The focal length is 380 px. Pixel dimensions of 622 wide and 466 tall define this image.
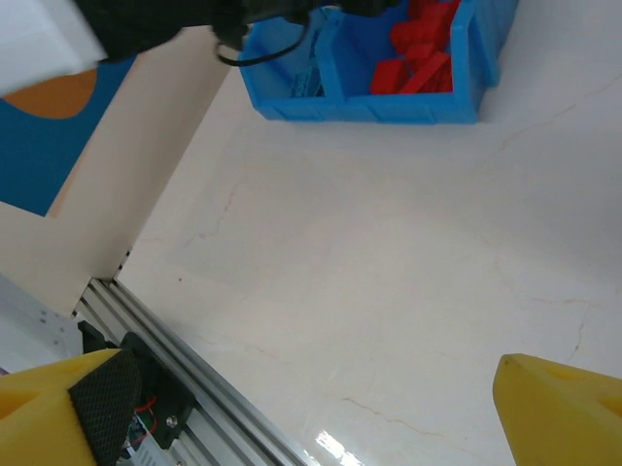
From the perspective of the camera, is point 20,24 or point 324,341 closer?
point 20,24

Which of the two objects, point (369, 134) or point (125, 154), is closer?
point (369, 134)

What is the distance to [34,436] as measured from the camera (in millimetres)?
62

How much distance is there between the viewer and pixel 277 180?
1.762ft

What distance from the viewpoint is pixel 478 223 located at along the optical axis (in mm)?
354

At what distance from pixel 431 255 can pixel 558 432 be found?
0.306 metres

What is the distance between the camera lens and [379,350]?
363 mm

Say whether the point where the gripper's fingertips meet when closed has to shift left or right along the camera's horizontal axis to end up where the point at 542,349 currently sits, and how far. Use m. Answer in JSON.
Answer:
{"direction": "right", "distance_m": 0.177}

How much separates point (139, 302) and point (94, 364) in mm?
599

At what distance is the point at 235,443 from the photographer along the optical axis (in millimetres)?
418

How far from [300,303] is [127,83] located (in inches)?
21.40

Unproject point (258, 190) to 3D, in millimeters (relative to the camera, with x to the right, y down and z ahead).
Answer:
(-74, -61, 554)

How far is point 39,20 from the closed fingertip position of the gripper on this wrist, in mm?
236

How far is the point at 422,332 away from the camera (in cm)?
34.6

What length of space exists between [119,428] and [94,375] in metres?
0.018

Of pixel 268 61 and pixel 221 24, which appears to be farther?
pixel 268 61

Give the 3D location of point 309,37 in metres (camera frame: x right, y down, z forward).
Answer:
(0.001, -0.295, 0.571)

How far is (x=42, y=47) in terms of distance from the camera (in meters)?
0.213

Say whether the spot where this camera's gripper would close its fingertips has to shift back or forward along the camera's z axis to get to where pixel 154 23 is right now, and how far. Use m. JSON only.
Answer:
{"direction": "forward", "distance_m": 0.129}

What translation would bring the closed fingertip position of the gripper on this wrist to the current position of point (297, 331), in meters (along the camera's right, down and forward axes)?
(-0.014, 0.076, 0.330)

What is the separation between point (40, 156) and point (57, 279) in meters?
0.224

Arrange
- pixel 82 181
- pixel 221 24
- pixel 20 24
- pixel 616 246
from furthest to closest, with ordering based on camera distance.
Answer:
pixel 82 181, pixel 616 246, pixel 221 24, pixel 20 24

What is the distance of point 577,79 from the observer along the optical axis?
35.1 centimetres

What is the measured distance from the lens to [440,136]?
1.351 feet

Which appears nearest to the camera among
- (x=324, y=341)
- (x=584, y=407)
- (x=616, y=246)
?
(x=584, y=407)

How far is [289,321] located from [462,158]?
0.840 feet

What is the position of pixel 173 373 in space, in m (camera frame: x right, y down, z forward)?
(-0.183, 0.190, 0.514)
